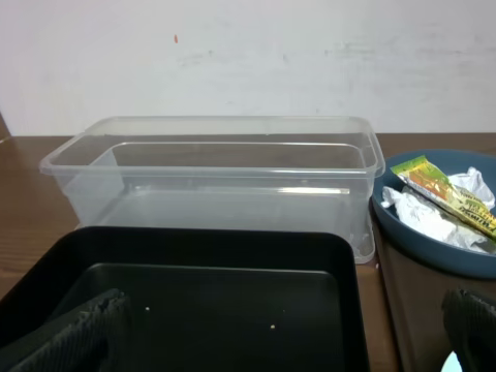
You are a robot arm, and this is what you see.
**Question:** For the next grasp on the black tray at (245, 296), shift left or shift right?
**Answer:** left

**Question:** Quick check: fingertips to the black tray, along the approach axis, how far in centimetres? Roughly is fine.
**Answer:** 16 cm

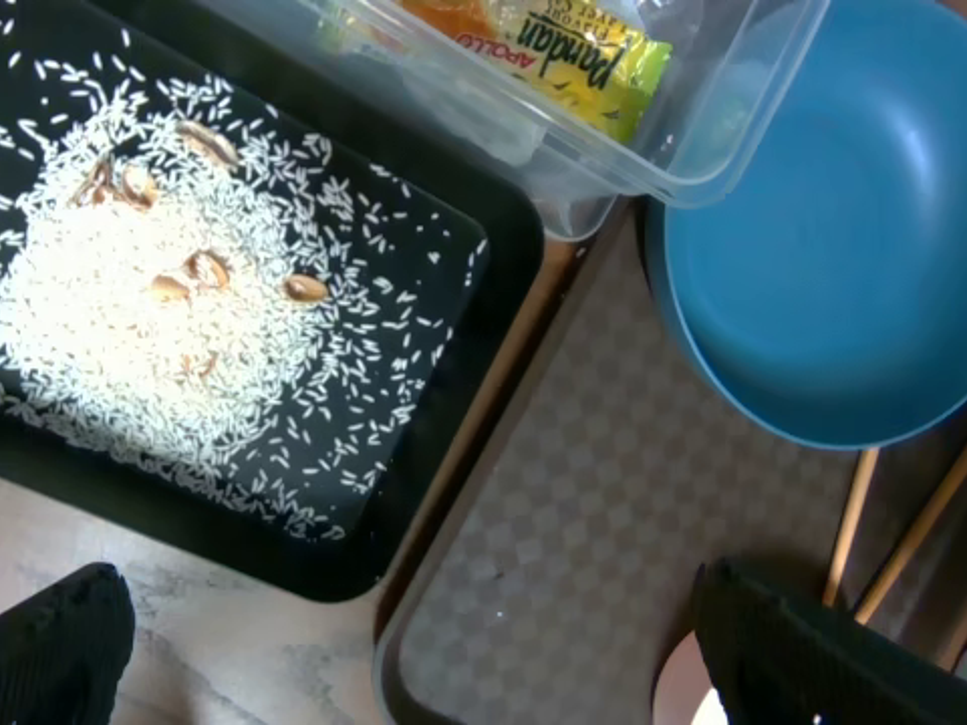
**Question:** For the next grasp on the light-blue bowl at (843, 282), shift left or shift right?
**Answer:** right

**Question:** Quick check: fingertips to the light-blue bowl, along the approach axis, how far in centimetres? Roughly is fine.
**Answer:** 25 cm

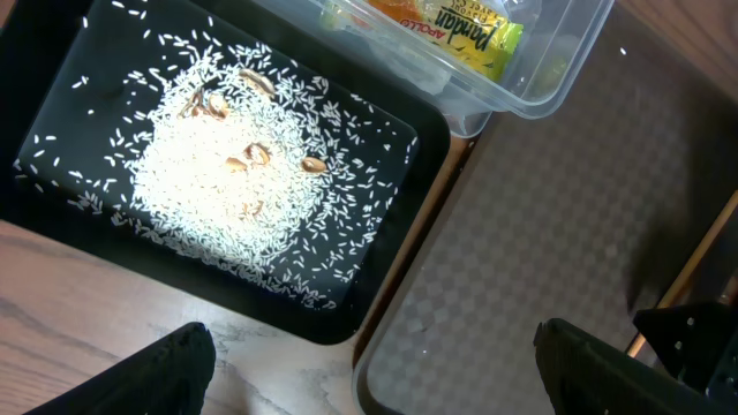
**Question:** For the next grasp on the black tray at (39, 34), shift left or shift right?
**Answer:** left

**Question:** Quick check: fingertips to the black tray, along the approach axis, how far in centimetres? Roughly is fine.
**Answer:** 19 cm

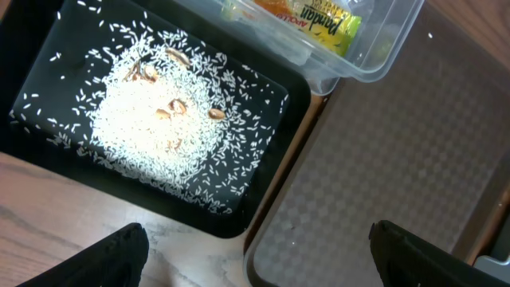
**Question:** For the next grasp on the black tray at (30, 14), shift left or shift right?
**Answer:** left

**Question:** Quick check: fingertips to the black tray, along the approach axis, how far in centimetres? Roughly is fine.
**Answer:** 19 cm

